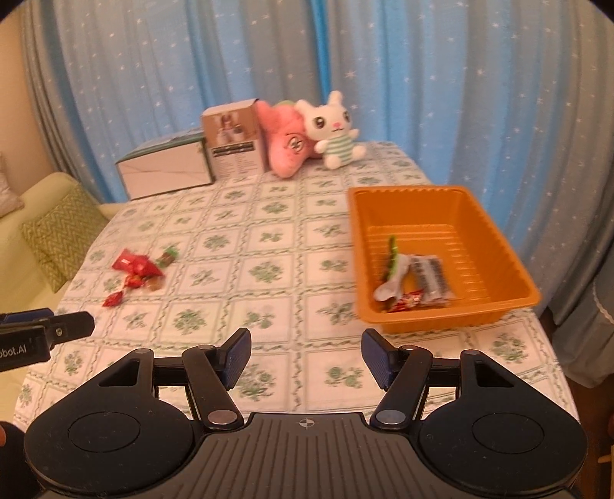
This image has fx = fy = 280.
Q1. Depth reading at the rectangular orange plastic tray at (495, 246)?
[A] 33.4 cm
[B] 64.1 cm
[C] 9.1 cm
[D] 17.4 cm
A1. A

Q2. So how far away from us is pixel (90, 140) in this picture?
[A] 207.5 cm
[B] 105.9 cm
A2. B

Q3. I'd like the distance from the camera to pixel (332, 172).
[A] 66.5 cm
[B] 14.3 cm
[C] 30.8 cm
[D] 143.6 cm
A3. A

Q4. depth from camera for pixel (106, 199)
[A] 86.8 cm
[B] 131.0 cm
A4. B

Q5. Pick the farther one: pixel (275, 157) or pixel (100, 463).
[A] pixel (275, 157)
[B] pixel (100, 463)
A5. A

